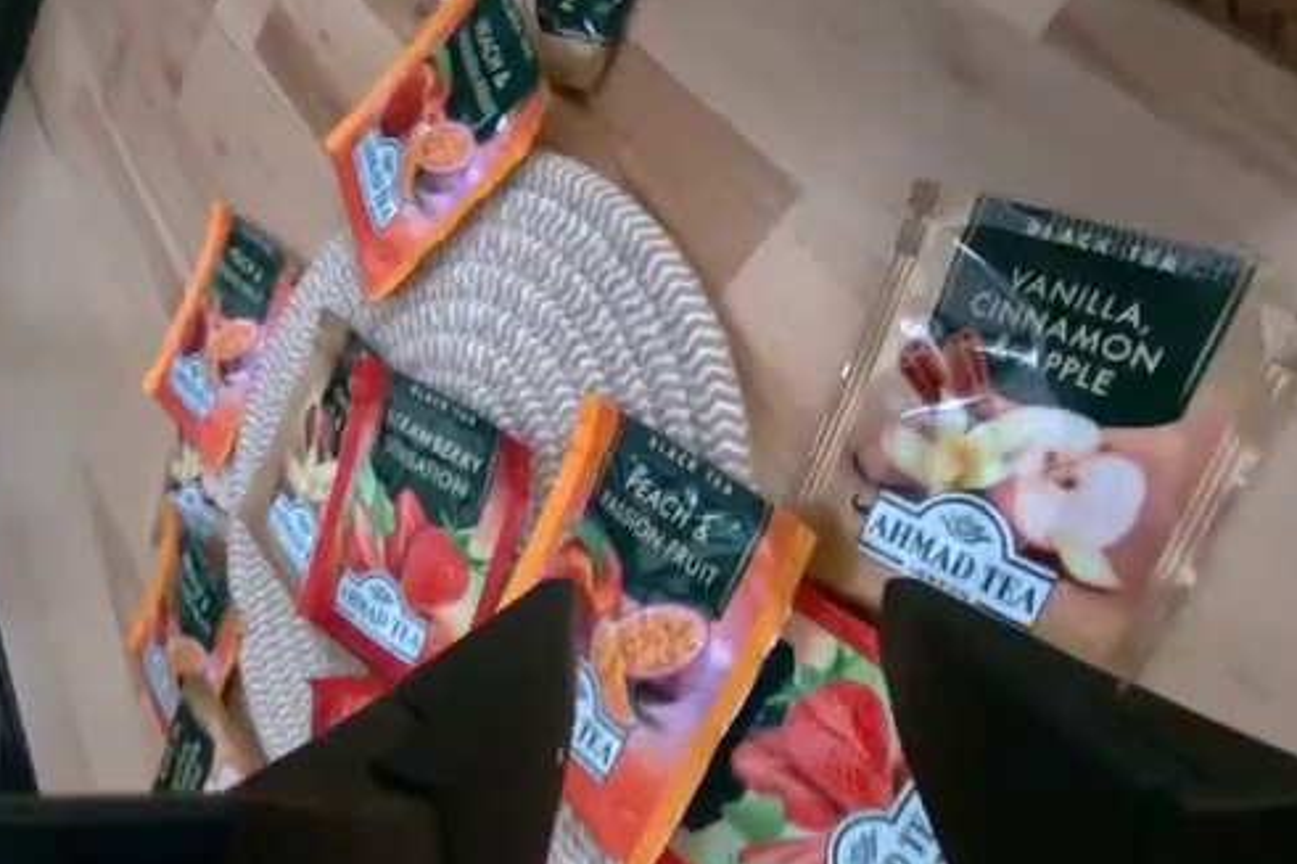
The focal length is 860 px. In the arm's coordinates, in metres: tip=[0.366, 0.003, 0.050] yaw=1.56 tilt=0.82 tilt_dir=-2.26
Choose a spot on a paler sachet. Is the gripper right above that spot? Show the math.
Paler sachet: pixel (1084, 352)
Where the gripper would land: (925, 596)
Gap right in the picture ≈ 0.029 m
Gap up in the picture ≈ 0.038 m
Picture right, in the arm's axes = (cos(yaw), sin(yaw)) = (cos(1.56), sin(1.56)) = (0.011, 1.000)
Picture up, in the arm's axes = (-sin(yaw), cos(yaw)) = (-1.000, 0.011)
Move = gap right × picture right + gap up × picture up = 0.029 × (0.011, 1.000) + 0.038 × (-1.000, 0.011) = (-0.038, 0.029) m
Target = tip + move = (0.366, 0.003) + (-0.038, 0.029) = (0.328, 0.032) m
Distance to move = √((-0.038)² + 0.029²) = 0.048 m
Lined up (within 0.02 m)? 0.048 ≥ 0.02, so no
